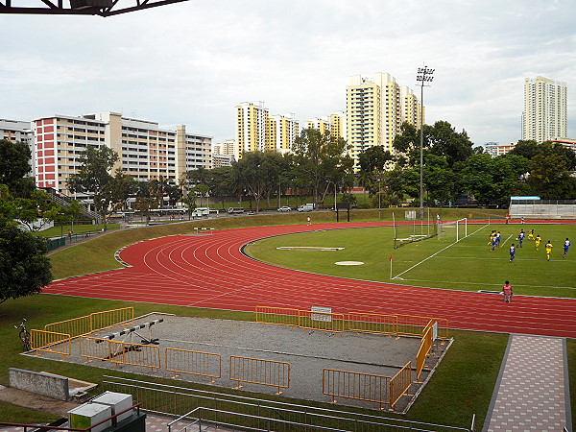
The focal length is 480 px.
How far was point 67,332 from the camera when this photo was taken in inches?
818

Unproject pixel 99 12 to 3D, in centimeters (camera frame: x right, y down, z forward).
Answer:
(-432, -465, 1106)

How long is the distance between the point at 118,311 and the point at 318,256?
21617mm

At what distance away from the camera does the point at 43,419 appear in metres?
12.5

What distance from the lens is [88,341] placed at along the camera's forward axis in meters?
19.3

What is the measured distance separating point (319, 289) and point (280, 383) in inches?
589

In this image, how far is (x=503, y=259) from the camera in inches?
1487

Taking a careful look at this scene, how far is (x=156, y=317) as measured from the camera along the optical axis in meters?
23.4

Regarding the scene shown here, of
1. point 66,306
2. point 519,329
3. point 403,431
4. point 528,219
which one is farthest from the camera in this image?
point 528,219

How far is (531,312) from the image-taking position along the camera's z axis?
73.2 feet

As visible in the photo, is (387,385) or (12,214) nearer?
(387,385)

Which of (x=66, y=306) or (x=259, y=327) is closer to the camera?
(x=259, y=327)

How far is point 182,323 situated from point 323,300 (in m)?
7.98

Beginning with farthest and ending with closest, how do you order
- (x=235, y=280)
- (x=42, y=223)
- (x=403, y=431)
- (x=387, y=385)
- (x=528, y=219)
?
1. (x=528, y=219)
2. (x=42, y=223)
3. (x=235, y=280)
4. (x=387, y=385)
5. (x=403, y=431)

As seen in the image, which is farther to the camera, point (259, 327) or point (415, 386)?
point (259, 327)

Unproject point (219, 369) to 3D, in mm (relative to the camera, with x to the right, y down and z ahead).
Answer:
(-2183, 4870, 15375)

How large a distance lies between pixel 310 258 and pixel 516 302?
2019cm

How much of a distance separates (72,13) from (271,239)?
48.3 meters

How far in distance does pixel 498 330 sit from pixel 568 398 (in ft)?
23.0

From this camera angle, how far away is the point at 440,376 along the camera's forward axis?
48.6 feet

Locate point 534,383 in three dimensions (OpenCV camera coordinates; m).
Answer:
(7.15, 4.86, 14.04)

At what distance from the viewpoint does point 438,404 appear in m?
12.7

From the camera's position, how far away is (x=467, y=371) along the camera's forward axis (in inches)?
600
